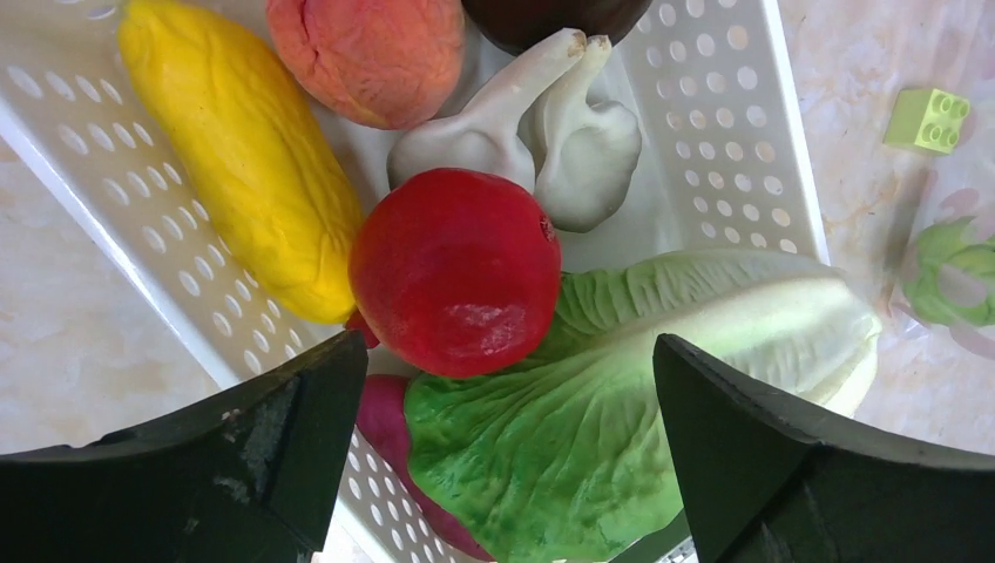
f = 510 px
Q: Measuring the gap starting at the green block near 927,117 and ending at the gripper, which direction would the ruler point, from the camera's view, right or left?
[A] right [B] left
A: [B] left
Q: In a camera coordinate system whose z axis points into the scene, would the green block near 927,117 sit at a lower z than the red apple?
[A] yes [B] no
A: [B] no
Q: Someone says the green block near 927,117 is nearer to the camera than the red apple. Are they right?
[A] yes [B] no
A: [B] no
Q: From the viewpoint of someone looking back toward the camera, is the red apple right of the green block near 927,117?
[A] yes [B] no
A: [A] yes
Q: If you crop this photo a little at a time from the bottom edge, which of the green block near 927,117 or the red apple gets cut off first?
[A] the green block [B] the red apple
A: [B] the red apple
